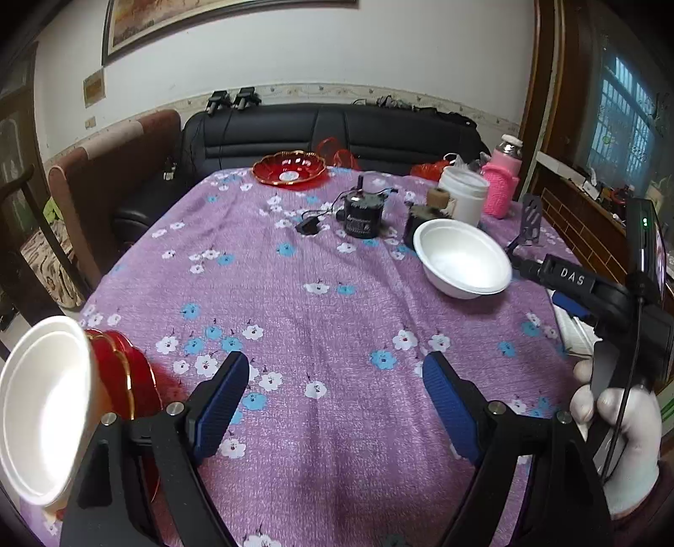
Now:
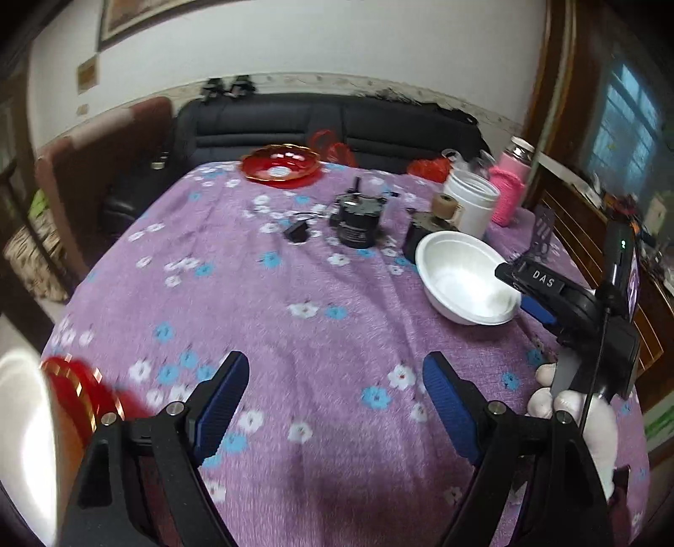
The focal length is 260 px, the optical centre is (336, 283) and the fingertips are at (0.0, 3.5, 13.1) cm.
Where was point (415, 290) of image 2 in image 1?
[416, 271]
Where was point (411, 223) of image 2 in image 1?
[409, 214]
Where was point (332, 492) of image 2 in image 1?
[345, 446]
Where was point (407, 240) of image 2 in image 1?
[407, 230]
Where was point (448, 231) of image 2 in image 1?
[443, 219]
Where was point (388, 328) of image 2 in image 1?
[392, 301]
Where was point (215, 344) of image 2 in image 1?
[238, 318]
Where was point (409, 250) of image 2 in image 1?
[409, 239]
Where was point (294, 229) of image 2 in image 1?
[305, 224]
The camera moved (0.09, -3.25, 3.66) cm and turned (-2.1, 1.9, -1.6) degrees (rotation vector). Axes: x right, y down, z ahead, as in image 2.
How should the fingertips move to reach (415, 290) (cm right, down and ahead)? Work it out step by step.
In image 1: (416, 271)
Lens distortion: small
Corrected for the turn = (416, 271) rotated by (2.1, -1.9, 1.6) degrees = (407, 264)
Parallax in y = 264 - 290 = -26 px
Pixels from centre = 264 - 283 = -19 px
Depth = (focal length * move down - pixels from centre * move ahead) / parallax = (260 * (-3.25) - (-19) * 3.66) / (-26) = (-845 - (-69.54)) / (-26) = -775.46 / (-26) = 29.8 cm
Right of the camera: about 9.4 cm
Down from the camera: about 0.8 cm
From the fingertips = (right, down, depth) - fingertips = (9.4, 0.8, 29.8) - (0.0, 3.5, 13.1) = (9.4, -2.7, 16.7) cm
Would closing now pinch that exact spot? no
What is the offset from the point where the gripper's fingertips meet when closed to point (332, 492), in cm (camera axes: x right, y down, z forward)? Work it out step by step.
In image 1: (345, 446)
Lens distortion: too large to triangulate
Estimated depth: about 14.4 cm
Right of the camera: about -0.2 cm
Down from the camera: about 15.3 cm
From the fingertips = (right, down, depth) - fingertips = (-0.2, 15.3, 14.4) - (0.0, 3.5, 13.1) = (-0.2, 11.8, 1.3) cm
Would closing now pinch that exact spot? no
